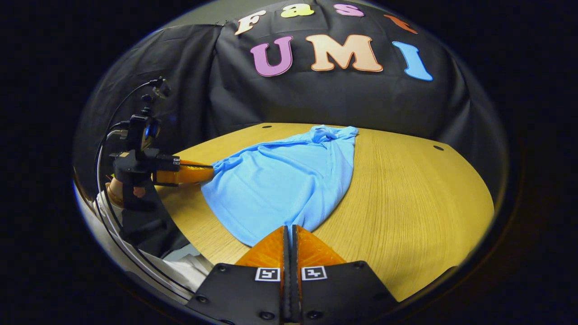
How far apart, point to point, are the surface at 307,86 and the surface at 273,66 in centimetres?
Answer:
Approx. 25 cm.
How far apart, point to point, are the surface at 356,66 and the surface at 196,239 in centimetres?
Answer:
Approx. 86 cm.
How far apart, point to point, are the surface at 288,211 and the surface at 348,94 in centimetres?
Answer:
Approx. 67 cm.
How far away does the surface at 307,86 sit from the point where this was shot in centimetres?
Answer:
Approx. 65 cm.
